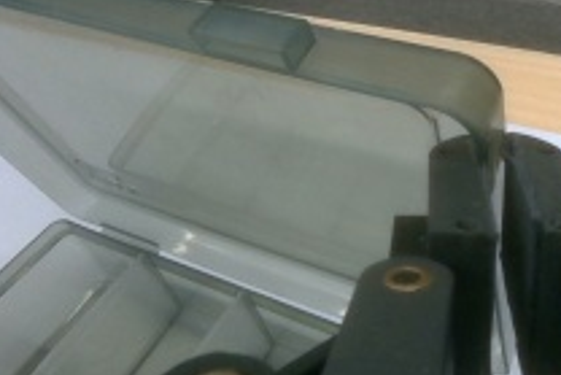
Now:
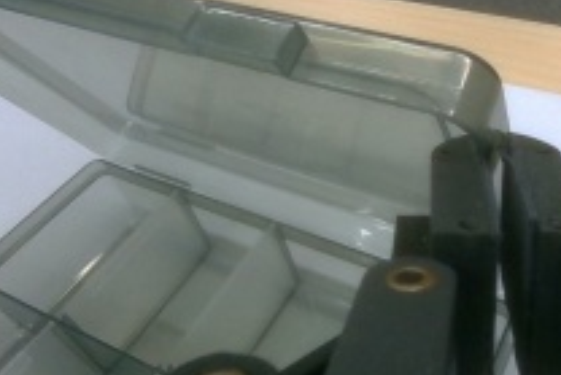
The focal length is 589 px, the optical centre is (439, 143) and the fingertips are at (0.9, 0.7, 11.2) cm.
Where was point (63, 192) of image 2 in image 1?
[26, 254]
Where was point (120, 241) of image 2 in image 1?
[81, 310]
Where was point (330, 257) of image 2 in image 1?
[304, 326]
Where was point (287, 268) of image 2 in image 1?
[260, 330]
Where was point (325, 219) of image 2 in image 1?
[298, 289]
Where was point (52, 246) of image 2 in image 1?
[11, 317]
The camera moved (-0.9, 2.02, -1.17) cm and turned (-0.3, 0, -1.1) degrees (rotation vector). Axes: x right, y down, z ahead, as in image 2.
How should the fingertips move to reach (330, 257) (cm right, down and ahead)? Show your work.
In image 1: (304, 326)
Lens distortion: small
Without the rotation = (304, 326) rotated by (0.3, 0, 1.1) degrees = (301, 320)
Disparity in y = 320 - 257 = 63 px
Pixels from centre = 320 - 143 = 177 px
Depth = (focal length * move down - pixels from centre * move ahead) / disparity = (589 * 2.02 - 177 * (-1.17)) / 63 = (1189.78 - (-207.09)) / 63 = 1396.87 / 63 = 22.2 cm
Right of the camera = (x - centre x) * depth / focal length = (330 - 439) * 22.2 / 589 = -4.1 cm
Down from the camera = (y - centre y) * depth / focal length = (257 - 143) * 22.2 / 589 = 4.3 cm
From the fingertips = (right, down, depth) - fingertips = (-4.1, 4.3, 22.2) - (0.9, 0.7, 11.2) = (-5.0, 3.6, 11.0) cm
Between the fingers? no
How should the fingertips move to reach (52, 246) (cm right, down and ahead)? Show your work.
In image 1: (11, 317)
Lens distortion: small
Without the rotation = (11, 317) rotated by (0.3, 0, 1.1) degrees = (8, 305)
Disparity in y = 305 - 246 = 59 px
Pixels from centre = 305 - 143 = 162 px
Depth = (focal length * move down - pixels from centre * move ahead) / disparity = (589 * 2.02 - 162 * (-1.17)) / 59 = (1189.78 - (-189.54)) / 59 = 1379.32 / 59 = 23.4 cm
Right of the camera: about -15.5 cm
Down from the camera: about 4.2 cm
From the fingertips = (right, down, depth) - fingertips = (-15.5, 4.2, 23.4) - (0.9, 0.7, 11.2) = (-16.4, 3.5, 12.2) cm
Between the fingers? no
